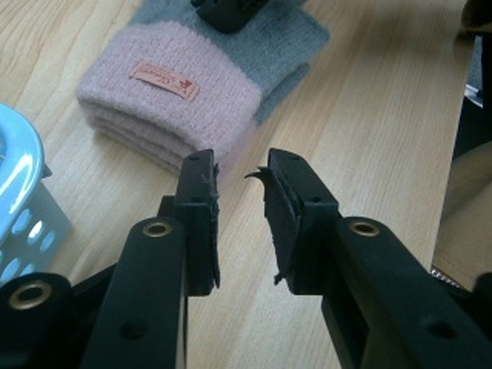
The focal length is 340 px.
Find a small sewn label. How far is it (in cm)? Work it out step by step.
Position in the image: (149, 73)
Opposite edges: (135, 67), (197, 92)
Apparent size = √((197 - 135)² + (92 - 67)²) = 67 px
Actual size ≈ 3.0 cm
Depth = focal length × actual size / apparent size = 340 × 3.0 / 67 = 15.2 cm
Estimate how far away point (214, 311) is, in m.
0.157
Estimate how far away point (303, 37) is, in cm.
18.9
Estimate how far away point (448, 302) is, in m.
0.055
